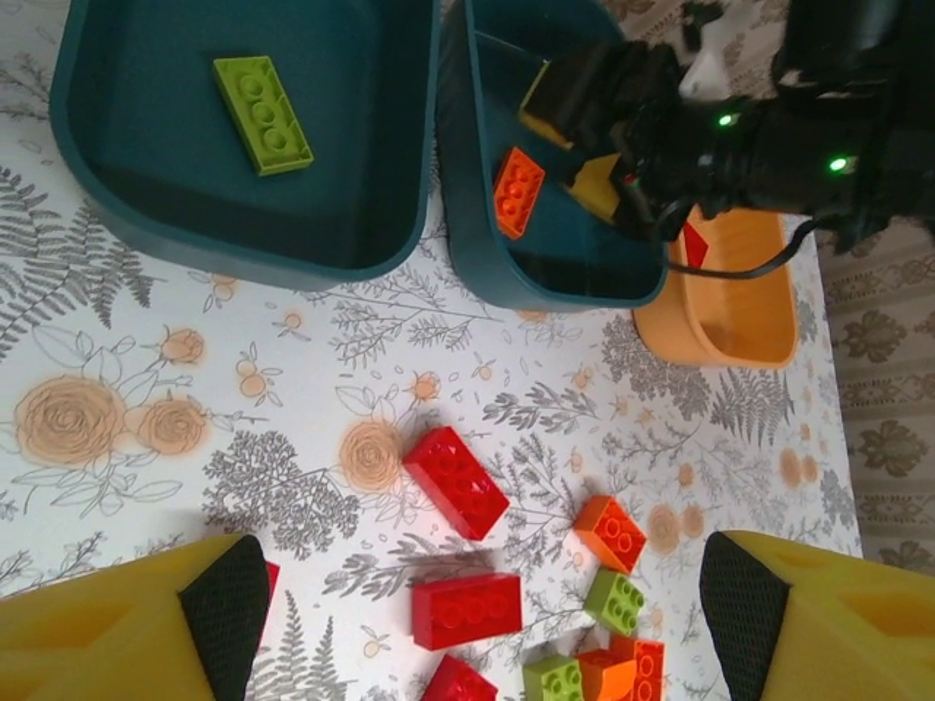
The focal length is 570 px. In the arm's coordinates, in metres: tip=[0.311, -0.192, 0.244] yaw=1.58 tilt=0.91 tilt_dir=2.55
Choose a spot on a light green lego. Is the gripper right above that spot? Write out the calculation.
Light green lego: pixel (249, 81)
Going straight down, the gripper lands at: (205, 526)
Gap right in the image ≈ -0.005 m, after correcting for the viewing angle (in raw pixels, the point is right of the landing spot)
Gap up in the image ≈ 0.237 m
Image right, in the arm's axes = (cos(yaw), sin(yaw)) = (cos(1.58), sin(1.58)) = (-0.009, 1.000)
Image up, in the arm's axes = (-sin(yaw), cos(yaw)) = (-1.000, -0.009)
Move = gap right · image right + gap up · image up = -0.005 · (-0.009, 1.000) + 0.237 · (-1.000, -0.009) = (-0.237, -0.007) m
Target = tip + move = (0.311, -0.192) + (-0.237, -0.007) = (0.074, -0.199) m
Distance to move = √((-0.237)² + (-0.007)²) = 0.237 m
Lined up (within 0.02 m)? 0.237 ≥ 0.02, so no
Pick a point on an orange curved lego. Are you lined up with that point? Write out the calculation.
Orange curved lego: pixel (605, 529)
Going straight down, the gripper lands at: (205, 526)
Gap right in the image ≈ 0.251 m
Gap up in the image ≈ -0.009 m
Image right, in the arm's axes = (cos(yaw), sin(yaw)) = (cos(1.58), sin(1.58)) = (-0.009, 1.000)
Image up, in the arm's axes = (-sin(yaw), cos(yaw)) = (-1.000, -0.009)
Move = gap right · image right + gap up · image up = 0.251 · (-0.009, 1.000) + (-0.009) · (-1.000, -0.009) = (0.007, 0.251) m
Target = tip + move = (0.311, -0.192) + (0.007, 0.251) = (0.318, 0.059) m
Distance to move = √(0.007² + 0.251²) = 0.251 m
Lined up (within 0.02 m)? 0.251 ≥ 0.02, so no
